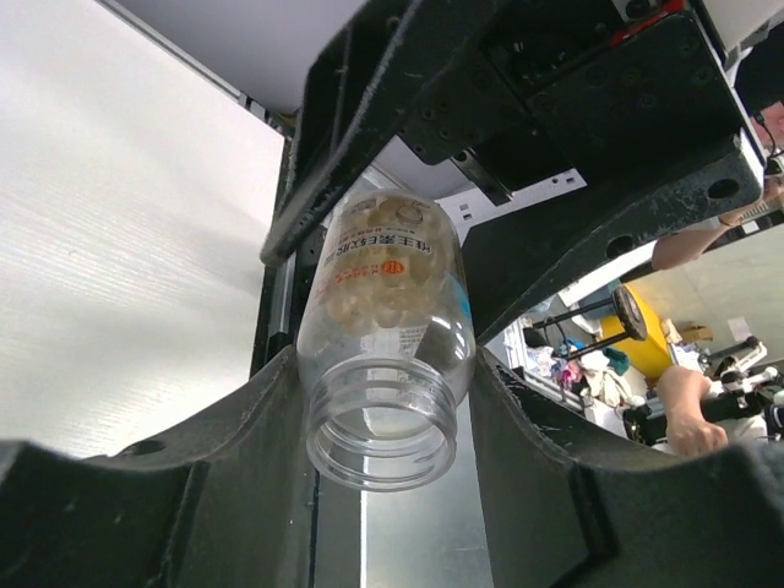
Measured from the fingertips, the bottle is 3 centimetres away.
